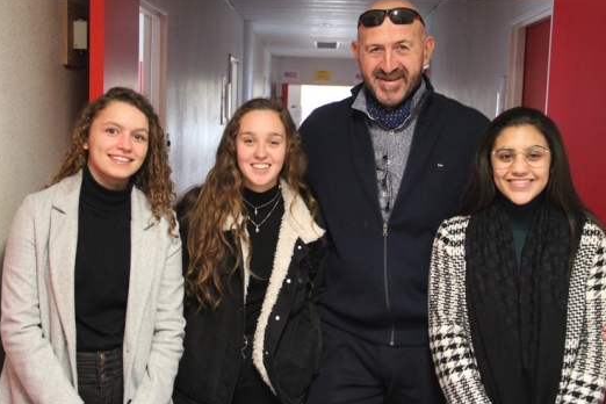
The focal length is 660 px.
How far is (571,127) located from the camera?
9.71 ft

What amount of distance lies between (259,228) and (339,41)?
982 cm

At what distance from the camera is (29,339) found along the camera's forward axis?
1.65m

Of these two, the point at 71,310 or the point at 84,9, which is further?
the point at 84,9

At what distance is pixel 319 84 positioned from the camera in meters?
14.8

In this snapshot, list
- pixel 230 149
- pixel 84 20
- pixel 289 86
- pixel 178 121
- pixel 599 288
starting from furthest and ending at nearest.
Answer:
1. pixel 289 86
2. pixel 178 121
3. pixel 84 20
4. pixel 230 149
5. pixel 599 288

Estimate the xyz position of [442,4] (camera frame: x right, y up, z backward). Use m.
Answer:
(1.58, 2.24, -7.46)

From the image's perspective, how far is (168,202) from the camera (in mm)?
1896

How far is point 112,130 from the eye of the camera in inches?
70.8

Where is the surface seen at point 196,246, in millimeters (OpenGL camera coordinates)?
(-298, -125, -1868)

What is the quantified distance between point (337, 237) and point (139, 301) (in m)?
0.60

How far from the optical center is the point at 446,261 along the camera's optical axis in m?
1.76

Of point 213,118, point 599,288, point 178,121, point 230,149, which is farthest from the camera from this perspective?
point 213,118

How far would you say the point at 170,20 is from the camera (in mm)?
4681

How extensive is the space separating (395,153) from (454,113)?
0.23 meters

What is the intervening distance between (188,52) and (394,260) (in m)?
3.94

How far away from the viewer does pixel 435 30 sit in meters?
8.12

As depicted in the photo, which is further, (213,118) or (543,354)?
(213,118)

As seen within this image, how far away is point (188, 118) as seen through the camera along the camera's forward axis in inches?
221

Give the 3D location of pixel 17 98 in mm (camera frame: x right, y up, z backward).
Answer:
(-899, 328, -2090)

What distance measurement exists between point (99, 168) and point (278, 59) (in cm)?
1362

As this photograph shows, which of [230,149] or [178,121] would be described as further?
[178,121]

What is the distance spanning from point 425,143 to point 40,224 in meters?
1.09
